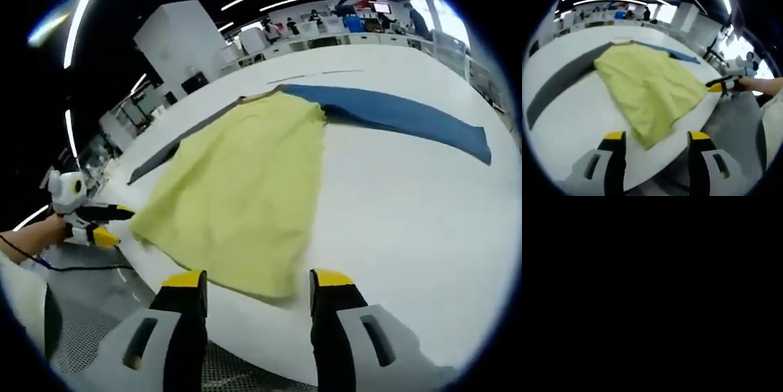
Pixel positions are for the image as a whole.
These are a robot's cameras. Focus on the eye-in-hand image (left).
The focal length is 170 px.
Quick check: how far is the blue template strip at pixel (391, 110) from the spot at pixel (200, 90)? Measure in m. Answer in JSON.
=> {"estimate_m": 1.281}
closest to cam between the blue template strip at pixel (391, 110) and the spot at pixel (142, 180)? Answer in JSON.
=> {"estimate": "blue template strip at pixel (391, 110)"}
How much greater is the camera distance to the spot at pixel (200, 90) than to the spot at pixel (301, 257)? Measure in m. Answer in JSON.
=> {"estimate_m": 0.942}
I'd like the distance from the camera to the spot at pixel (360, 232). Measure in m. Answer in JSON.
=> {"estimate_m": 0.119}
